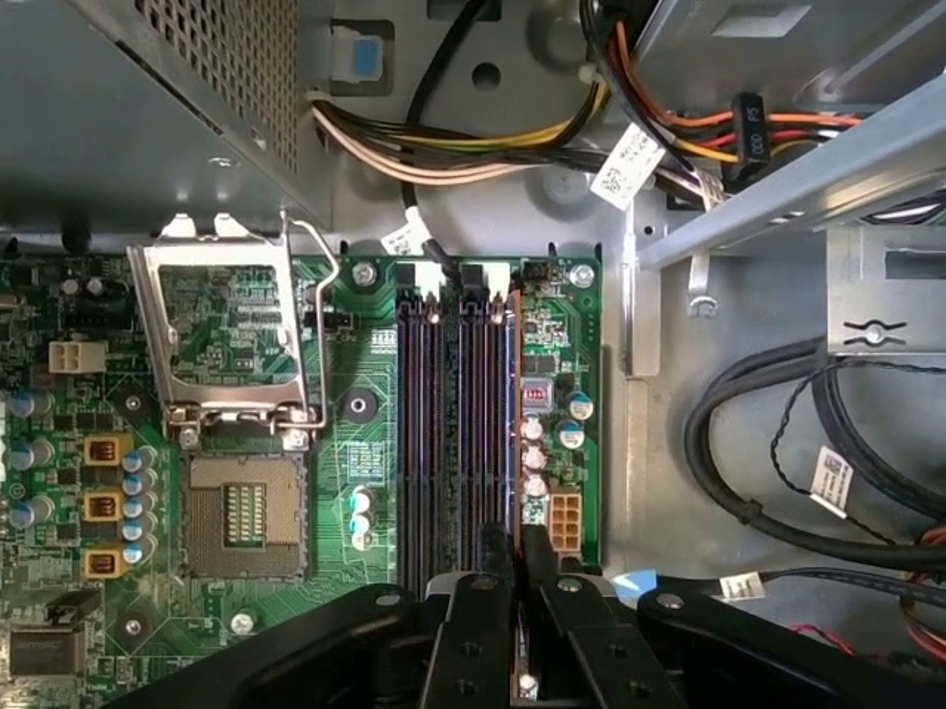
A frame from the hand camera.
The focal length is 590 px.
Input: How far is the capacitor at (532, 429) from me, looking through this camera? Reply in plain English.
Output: The picture puts the capacitor at (532, 429) at a depth of 18.5 centimetres.
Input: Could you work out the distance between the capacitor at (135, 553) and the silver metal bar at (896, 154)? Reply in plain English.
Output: The capacitor at (135, 553) and the silver metal bar at (896, 154) are 21.6 centimetres apart.
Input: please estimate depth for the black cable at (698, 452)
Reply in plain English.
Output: The black cable at (698, 452) is at a depth of 20.4 centimetres.
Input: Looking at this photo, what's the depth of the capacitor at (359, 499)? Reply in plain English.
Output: In camera coordinates, the capacitor at (359, 499) has a depth of 19.4 centimetres.
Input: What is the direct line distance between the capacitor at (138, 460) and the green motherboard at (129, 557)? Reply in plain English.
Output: Taking depth into account, the capacitor at (138, 460) and the green motherboard at (129, 557) are 3.1 centimetres apart.
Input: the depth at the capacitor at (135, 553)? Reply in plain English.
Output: The camera depth at the capacitor at (135, 553) is 18.5 centimetres.
